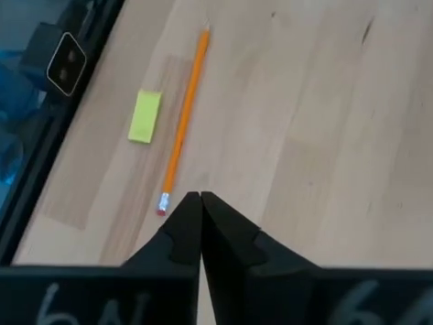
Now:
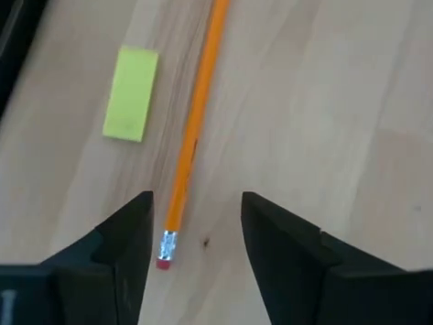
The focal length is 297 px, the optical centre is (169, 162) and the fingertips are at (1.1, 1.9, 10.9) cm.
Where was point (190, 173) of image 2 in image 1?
[177, 160]
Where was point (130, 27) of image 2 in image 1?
[145, 76]
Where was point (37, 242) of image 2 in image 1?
[85, 202]
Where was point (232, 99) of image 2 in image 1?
[203, 118]
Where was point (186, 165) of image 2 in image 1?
[175, 156]
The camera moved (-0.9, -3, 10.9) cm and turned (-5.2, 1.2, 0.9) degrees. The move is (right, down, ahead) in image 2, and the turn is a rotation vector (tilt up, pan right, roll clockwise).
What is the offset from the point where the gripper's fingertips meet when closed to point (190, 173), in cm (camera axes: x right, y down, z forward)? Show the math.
In image 1: (177, 160)
Lens distortion: small
Corrected for the turn = (177, 160) rotated by (5.2, -1.2, -0.9) degrees = (171, 133)
Shift in y = 133 − 173 = -40 px
Pixels from centre = 133 − 162 = -29 px
Depth = (focal length × move down − pixels from centre × move ahead) / shift = (297 × (-3) − (-29) × 10.9) / (-40) = (-891 − (-316.1)) / (-40) = -574.9 / (-40) = 14.4 cm
Right of the camera = (x − centre x) × depth / focal length = (190 − 169) × 14.4 / 297 = 1.0 cm
Down from the camera = (y − centre y) × depth / focal length = (173 − 162) × 14.4 / 297 = 0.5 cm
Offset = (right, down, depth) − fingertips = (1.0, 0.5, 14.4) − (1.1, 1.9, 10.9) = (-0.1, -1.4, 3.5) cm
Between the fingers? no
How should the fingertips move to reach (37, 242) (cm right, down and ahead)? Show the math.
In image 1: (85, 202)
Lens distortion: small
Corrected for the turn = (85, 202) rotated by (5.2, -1.2, -0.9) degrees = (79, 176)
Shift in y = 176 − 242 = -66 px
Pixels from centre = 176 − 162 = 14 px
Depth = (focal length × move down − pixels from centre × move ahead) / shift = (297 × (-3) − 14 × 10.9) / (-66) = (-891 − 152.6) / (-66) = -1043.6 / (-66) = 15.8 cm
Right of the camera = (x − centre x) × depth / focal length = (37 − 169) × 15.8 / 297 = -7.0 cm
Down from the camera = (y − centre y) × depth / focal length = (242 − 162) × 15.8 / 297 = 4.3 cm
Offset = (right, down, depth) − fingertips = (-7.0, 4.3, 15.8) − (1.1, 1.9, 10.9) = (-8.1, 2.4, 4.9) cm
Between the fingers? no
